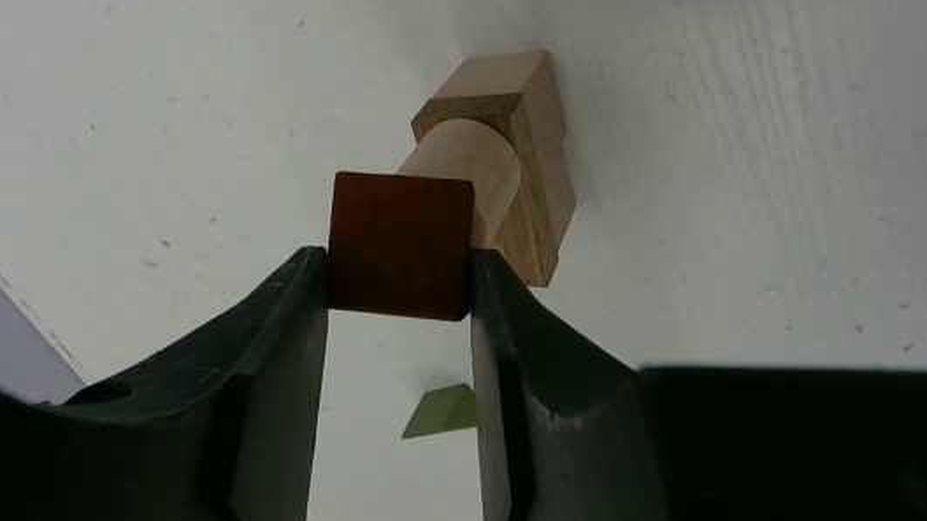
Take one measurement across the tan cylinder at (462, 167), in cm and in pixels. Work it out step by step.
True span ≈ 2.9 cm
Endpoints: (427, 133), (507, 209)
Span in the image = √((507 - 427)² + (209 - 133)²) = 110 px
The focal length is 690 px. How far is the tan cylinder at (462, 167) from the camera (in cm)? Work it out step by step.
Distance from the camera = focal length · true span / span in the image = 690 · 2.9 / 110 = 18.2 cm
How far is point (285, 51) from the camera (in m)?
0.252
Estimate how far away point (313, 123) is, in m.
0.266
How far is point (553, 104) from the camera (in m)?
0.211
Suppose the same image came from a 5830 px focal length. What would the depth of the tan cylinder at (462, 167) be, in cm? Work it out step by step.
Distance from the camera = focal length · true span / span in the image = 5830 · 2.9 / 110 = 153.7 cm
